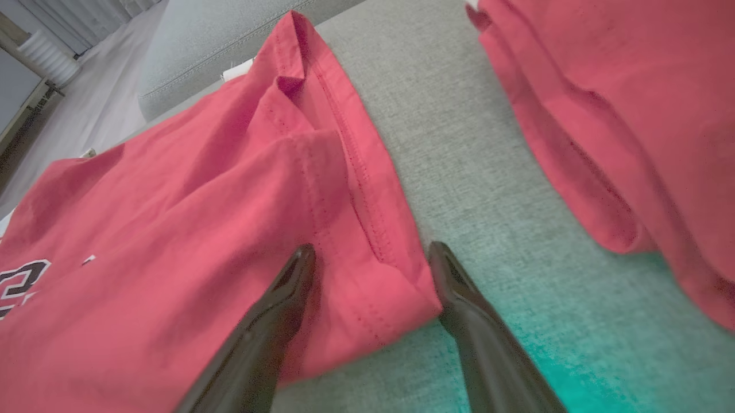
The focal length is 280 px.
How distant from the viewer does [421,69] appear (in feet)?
0.484

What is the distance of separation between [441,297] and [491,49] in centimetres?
8.6

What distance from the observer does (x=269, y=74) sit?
0.174 m

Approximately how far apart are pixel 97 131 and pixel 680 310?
2.099 metres

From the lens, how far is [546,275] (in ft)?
0.280

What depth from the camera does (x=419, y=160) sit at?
0.387ft

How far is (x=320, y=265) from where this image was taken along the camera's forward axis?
0.102m

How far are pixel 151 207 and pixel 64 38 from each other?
14.419ft

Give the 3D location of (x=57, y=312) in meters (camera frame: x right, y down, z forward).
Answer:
(-0.135, 0.036, 0.116)

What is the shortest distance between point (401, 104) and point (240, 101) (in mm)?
94

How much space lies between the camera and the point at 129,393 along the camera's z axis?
92 millimetres

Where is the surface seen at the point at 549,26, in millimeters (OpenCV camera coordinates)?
(55, -61, 82)

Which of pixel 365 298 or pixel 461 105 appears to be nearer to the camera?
pixel 365 298

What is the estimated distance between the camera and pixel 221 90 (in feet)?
0.666

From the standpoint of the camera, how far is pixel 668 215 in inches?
2.65

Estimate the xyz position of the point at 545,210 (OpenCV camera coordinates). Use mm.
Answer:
(59, -6, 94)

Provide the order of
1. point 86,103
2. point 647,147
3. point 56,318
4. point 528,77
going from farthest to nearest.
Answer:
point 86,103, point 56,318, point 528,77, point 647,147

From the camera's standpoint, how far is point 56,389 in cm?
10.4

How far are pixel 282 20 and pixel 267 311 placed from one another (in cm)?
19.6

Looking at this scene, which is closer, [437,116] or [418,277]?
[418,277]

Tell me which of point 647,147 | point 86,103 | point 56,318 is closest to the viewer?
point 647,147

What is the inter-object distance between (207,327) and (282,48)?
17.5 centimetres

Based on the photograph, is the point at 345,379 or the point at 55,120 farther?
the point at 55,120
